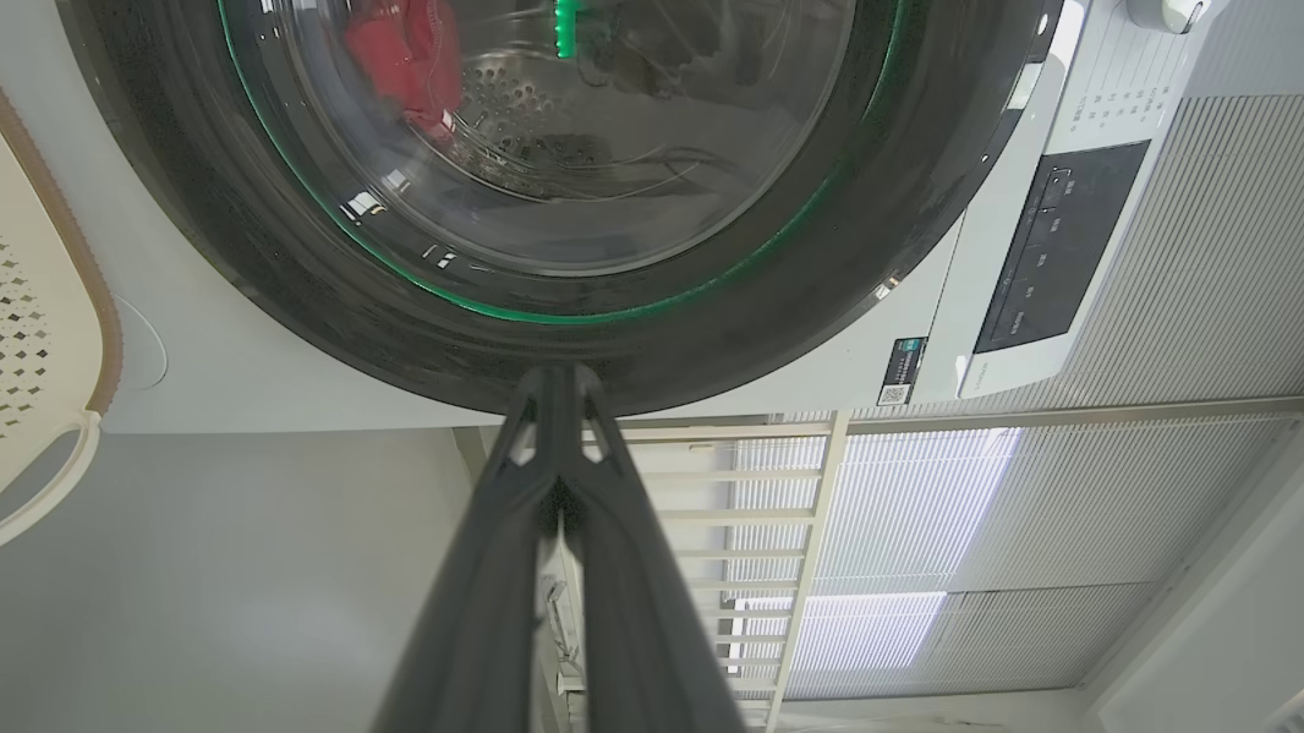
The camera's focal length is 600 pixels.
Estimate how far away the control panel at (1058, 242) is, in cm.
36.9
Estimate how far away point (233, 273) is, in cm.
37.5
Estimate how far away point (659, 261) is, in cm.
41.4
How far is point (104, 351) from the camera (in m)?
0.417
